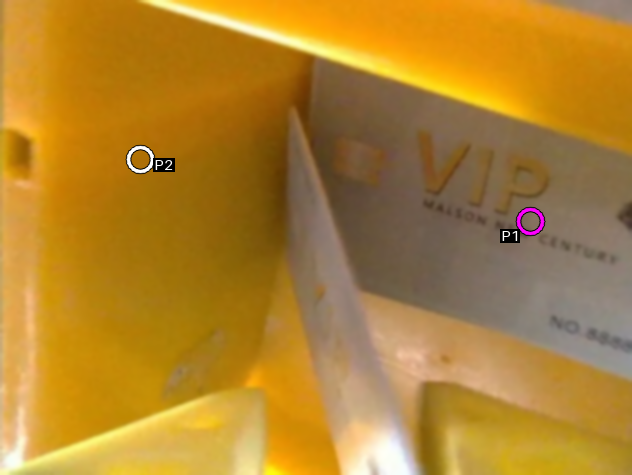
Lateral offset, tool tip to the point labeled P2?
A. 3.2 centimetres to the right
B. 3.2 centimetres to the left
B
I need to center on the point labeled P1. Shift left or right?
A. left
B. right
B
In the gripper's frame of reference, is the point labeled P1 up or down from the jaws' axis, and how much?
1.4 centimetres up.
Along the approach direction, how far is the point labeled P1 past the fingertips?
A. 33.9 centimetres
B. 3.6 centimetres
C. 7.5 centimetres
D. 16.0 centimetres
B
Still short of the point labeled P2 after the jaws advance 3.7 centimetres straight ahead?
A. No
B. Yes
A
